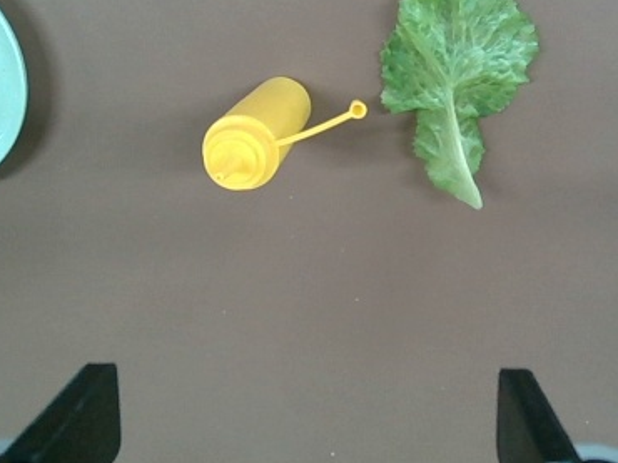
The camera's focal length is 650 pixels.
Q: In gripper-forward terms, how far away is the lettuce from the tips?
A) 13 inches
B) 75 inches
C) 42 inches
D) 23 inches
A: A
Q: Determine the axial distance between the fingertips and the yellow bottle.
A) 9 inches
B) 4 inches
C) 6 inches
A: A
Q: Left or right: which way must the jaws travel to line up with the yellow bottle?
A) right
B) left
A: B
Q: Check whether the lettuce lies right of the TCP.
A) Yes
B) No
A: A
